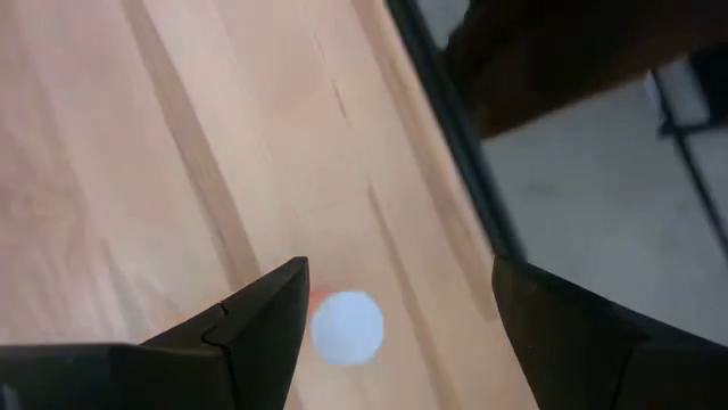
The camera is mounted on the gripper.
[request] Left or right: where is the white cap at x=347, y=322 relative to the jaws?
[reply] Left
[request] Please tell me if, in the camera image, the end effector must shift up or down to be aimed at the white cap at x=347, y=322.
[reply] Down
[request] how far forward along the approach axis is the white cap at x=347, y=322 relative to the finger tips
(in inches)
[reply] 0.5 inches
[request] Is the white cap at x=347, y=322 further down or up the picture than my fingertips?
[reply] Down
